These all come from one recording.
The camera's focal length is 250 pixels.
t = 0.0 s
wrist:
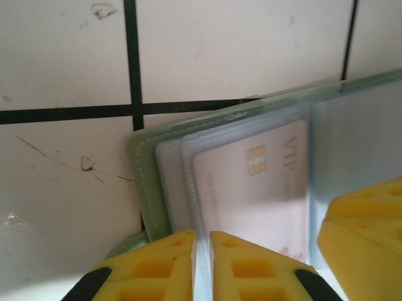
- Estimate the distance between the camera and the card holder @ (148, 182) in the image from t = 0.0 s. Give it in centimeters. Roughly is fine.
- Approximately 9 centimetres.
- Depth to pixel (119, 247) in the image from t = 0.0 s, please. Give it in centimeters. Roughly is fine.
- The camera is 10 centimetres from pixel (119, 247) in the image from t = 0.0 s.
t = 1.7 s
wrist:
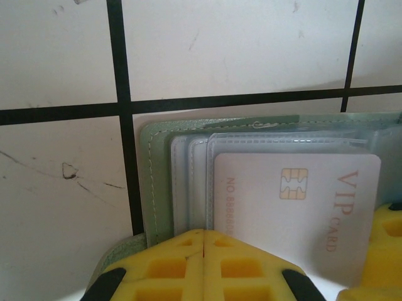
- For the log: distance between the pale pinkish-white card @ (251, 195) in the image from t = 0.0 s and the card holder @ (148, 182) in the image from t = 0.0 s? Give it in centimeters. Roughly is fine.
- It comes to 4 centimetres.
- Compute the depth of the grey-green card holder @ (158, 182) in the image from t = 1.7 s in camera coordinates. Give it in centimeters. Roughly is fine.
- Looks like 8 centimetres.
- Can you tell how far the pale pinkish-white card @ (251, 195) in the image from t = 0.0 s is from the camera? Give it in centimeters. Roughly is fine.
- Looks like 11 centimetres.
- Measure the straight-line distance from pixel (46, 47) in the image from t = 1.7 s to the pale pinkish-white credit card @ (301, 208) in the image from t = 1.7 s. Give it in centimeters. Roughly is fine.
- Somewhere around 9 centimetres.
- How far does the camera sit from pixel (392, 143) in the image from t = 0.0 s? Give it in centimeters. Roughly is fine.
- It's roughly 14 centimetres from the lens.
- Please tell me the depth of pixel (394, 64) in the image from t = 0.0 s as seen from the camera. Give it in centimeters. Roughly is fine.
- Depth: 13 centimetres.
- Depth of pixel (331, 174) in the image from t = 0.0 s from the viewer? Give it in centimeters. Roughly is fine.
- That's 13 centimetres.
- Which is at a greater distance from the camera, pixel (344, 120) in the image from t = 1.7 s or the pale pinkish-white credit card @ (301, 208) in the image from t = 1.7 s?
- Pixel (344, 120) in the image from t = 1.7 s is the more distant one.
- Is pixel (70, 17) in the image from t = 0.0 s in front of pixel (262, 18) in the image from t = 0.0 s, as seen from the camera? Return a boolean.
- true
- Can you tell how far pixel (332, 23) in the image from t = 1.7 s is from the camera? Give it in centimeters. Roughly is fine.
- Close to 10 centimetres.
